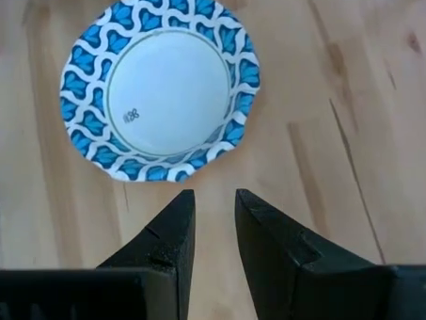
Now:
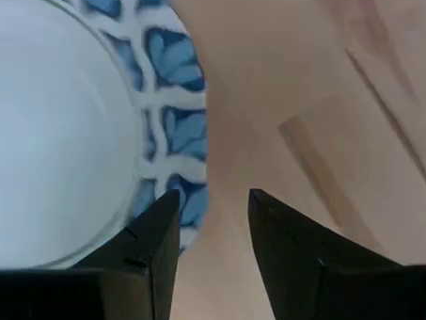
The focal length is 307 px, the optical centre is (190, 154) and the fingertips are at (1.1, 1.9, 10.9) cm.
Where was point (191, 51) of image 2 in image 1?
[256, 71]
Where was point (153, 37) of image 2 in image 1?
[243, 62]
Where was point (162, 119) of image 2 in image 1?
[236, 98]
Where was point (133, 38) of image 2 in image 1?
[236, 63]
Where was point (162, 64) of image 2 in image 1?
[243, 73]
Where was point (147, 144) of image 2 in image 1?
[226, 111]
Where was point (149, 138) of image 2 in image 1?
[228, 108]
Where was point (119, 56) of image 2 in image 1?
[229, 71]
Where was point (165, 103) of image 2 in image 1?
[239, 90]
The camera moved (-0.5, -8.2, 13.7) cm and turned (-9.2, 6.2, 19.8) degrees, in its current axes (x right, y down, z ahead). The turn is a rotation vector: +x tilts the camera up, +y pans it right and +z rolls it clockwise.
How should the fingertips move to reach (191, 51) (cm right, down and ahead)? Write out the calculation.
Match in image 1: (256, 71)
Lens distortion: small
Without the rotation = (256, 71) rotated by (9.2, -6.2, -19.8) degrees = (183, 4)
Parallax in y = 4 − 51 = -47 px
Pixels from centre = 4 − 154 = -150 px
Depth = (focal length × move down − pixels from centre × move ahead) / parallax = (307 × (-8.2) − (-150) × 13.7) / (-47) = (-2517.4 − (-2055)) / (-47) = -462.4 / (-47) = 9.8 cm
Right of the camera = (x − centre x) × depth / focal length = (191 − 190) × 9.8 / 307 = 0.0 cm
Down from the camera = (y − centre y) × depth / focal length = (51 − 154) × 9.8 / 307 = -3.3 cm
Offset = (right, down, depth) − fingertips = (0.0, -3.3, 9.8) − (1.1, 1.9, 10.9) = (-1.1, -5.2, -1.1) cm
Between the fingers? no
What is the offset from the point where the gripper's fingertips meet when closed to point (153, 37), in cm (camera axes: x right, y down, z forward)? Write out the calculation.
Match in image 1: (243, 62)
Lens distortion: small
Without the rotation = (243, 62) rotated by (9.2, -6.2, -19.8) degrees = (167, -1)
Parallax in y = -1 − 37 = -38 px
Pixels from centre = -1 − 154 = -155 px
Depth = (focal length × move down − pixels from centre × move ahead) / parallax = (307 × (-8.2) − (-155) × 13.7) / (-38) = (-2517.4 − (-2123.5)) / (-38) = -393.9 / (-38) = 10.4 cm
Right of the camera = (x − centre x) × depth / focal length = (153 − 190) × 10.4 / 307 = -1.3 cm
Down from the camera = (y − centre y) × depth / focal length = (37 − 154) × 10.4 / 307 = -4.0 cm
Offset = (right, down, depth) − fingertips = (-1.3, -4.0, 10.4) − (1.1, 1.9, 10.9) = (-2.4, -5.9, -0.5) cm
Between the fingers? no
